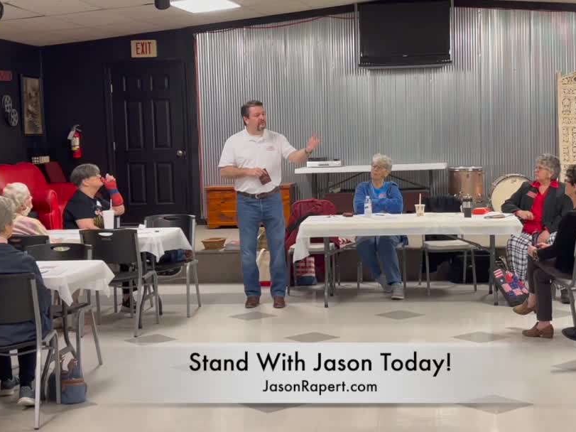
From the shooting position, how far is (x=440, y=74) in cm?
1141

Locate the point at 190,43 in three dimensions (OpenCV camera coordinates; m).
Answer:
(-1.29, -2.29, 11.92)

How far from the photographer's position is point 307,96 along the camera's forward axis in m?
11.8

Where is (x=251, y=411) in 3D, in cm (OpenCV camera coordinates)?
(-17, 91, 418)

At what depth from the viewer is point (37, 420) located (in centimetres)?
405

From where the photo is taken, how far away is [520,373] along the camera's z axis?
4646mm

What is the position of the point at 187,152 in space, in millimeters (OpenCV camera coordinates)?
(-1364, -861, 12128)

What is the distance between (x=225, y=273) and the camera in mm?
8151

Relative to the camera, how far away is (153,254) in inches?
245

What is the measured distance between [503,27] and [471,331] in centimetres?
655

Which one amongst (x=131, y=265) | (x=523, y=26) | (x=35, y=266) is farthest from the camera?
(x=523, y=26)

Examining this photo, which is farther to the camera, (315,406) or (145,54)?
(145,54)

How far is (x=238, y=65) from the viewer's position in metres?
11.9

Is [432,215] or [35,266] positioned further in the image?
[432,215]

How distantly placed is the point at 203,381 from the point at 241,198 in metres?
2.27

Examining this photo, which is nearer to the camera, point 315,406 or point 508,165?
point 315,406

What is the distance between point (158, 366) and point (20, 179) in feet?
20.3

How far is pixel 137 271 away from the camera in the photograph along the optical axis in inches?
240

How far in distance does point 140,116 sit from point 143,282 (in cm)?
622

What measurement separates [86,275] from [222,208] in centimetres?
686

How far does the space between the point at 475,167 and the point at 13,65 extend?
6040 mm

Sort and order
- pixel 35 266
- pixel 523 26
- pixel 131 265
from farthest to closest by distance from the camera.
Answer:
pixel 523 26, pixel 131 265, pixel 35 266

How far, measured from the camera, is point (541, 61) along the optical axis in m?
11.2
